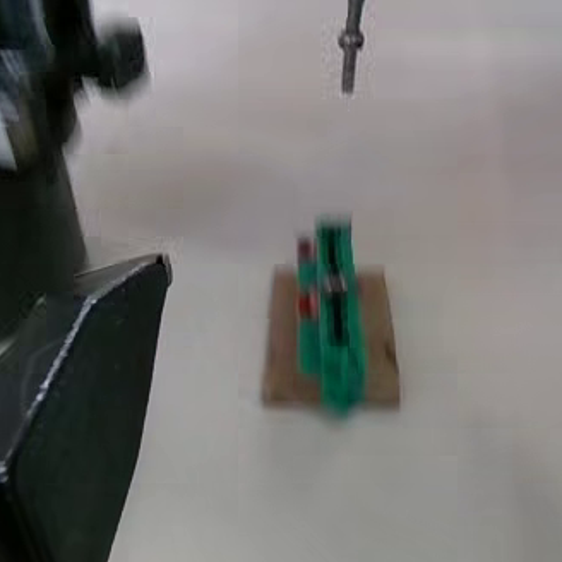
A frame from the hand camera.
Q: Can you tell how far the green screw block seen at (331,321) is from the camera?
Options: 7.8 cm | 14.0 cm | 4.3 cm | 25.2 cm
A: 14.0 cm
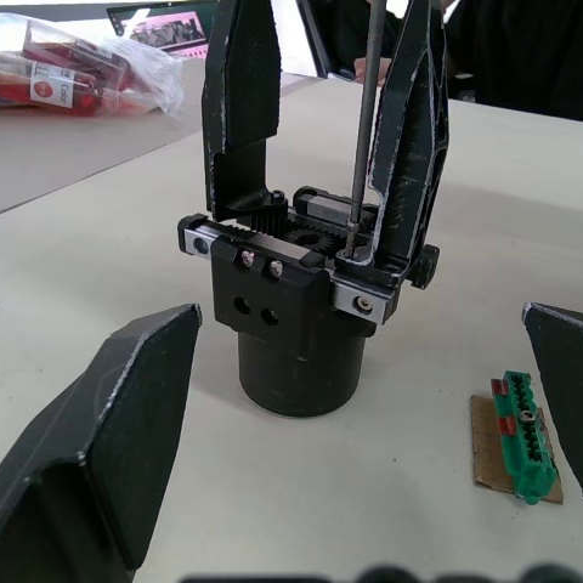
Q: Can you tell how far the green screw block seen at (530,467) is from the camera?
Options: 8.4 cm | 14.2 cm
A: 14.2 cm
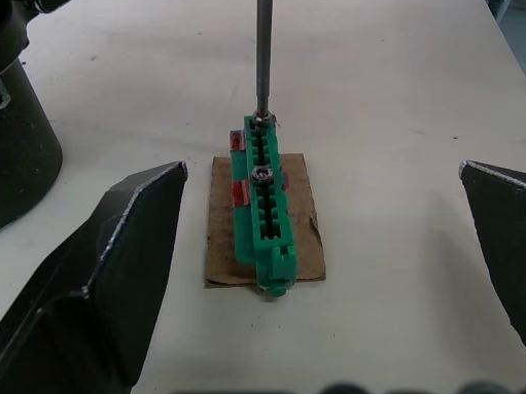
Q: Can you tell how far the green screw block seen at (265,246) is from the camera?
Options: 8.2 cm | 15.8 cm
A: 8.2 cm
